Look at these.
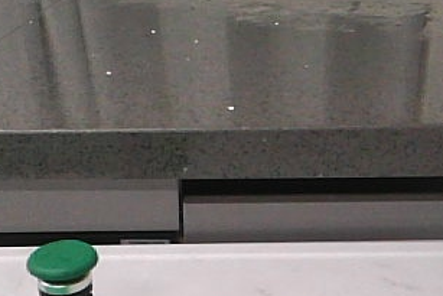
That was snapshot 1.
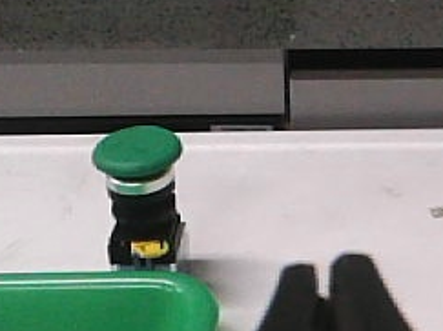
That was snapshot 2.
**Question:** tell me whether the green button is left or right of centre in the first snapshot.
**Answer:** left

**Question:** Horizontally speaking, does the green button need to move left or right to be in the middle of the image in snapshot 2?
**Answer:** right

